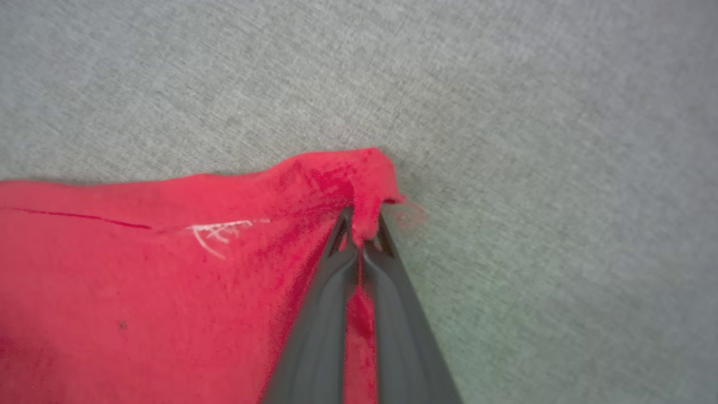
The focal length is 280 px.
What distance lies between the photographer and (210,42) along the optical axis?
99 mm

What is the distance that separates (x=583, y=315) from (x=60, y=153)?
0.20 metres

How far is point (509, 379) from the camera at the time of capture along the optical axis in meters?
0.10

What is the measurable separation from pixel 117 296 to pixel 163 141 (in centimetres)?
5.9

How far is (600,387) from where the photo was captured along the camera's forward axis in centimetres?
10.4

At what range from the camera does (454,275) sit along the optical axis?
0.10 m

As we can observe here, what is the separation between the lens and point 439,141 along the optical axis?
9.9 centimetres

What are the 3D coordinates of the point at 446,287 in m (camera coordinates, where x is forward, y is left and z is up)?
(0.101, -0.031, -0.030)

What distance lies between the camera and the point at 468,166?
10.0 cm

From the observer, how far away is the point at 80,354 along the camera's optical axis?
10.1 centimetres

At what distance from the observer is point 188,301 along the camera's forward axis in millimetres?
99

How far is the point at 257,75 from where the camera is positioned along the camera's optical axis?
0.10 m

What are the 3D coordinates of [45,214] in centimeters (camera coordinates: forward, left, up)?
(9.8, 11.6, -0.5)

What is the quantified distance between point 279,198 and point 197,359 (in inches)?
2.63

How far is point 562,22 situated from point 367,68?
0.07 meters

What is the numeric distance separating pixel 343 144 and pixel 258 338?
75 millimetres

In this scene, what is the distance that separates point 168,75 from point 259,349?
0.10 metres

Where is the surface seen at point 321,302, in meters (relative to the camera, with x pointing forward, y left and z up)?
(0.067, 0.009, -0.024)
